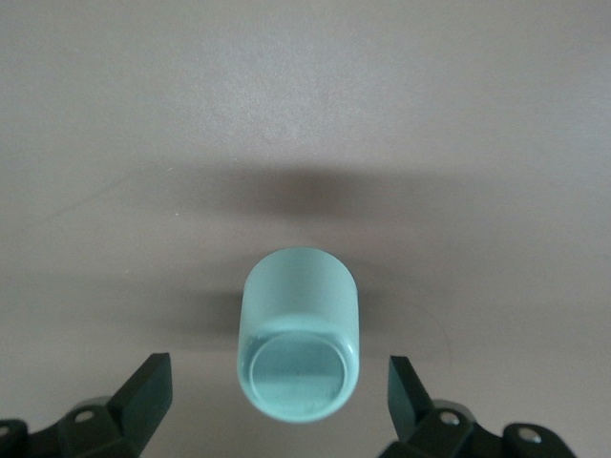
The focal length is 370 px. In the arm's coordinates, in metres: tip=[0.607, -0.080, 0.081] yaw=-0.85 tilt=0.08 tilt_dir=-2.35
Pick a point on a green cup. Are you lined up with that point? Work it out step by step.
Green cup: pixel (300, 333)
Going straight down, the gripper lands at: (283, 361)
Gap right in the image ≈ 0.008 m
Gap up in the image ≈ 0.013 m
Image right, in the arm's axes = (cos(yaw), sin(yaw)) = (cos(-0.85), sin(-0.85)) = (0.660, -0.751)
Image up, in the arm's axes = (-sin(yaw), cos(yaw)) = (0.751, 0.660)
Move = gap right · image right + gap up · image up = 0.008 · (0.660, -0.751) + 0.013 · (0.751, 0.660) = (0.015, 0.003) m
Goal = tip + move = (0.607, -0.080) + (0.015, 0.003) = (0.622, -0.077) m
Distance to move = √(0.015² + 0.003²) = 0.015 m
Lined up (within 0.02 m)? 0.015 < 0.02, so yes
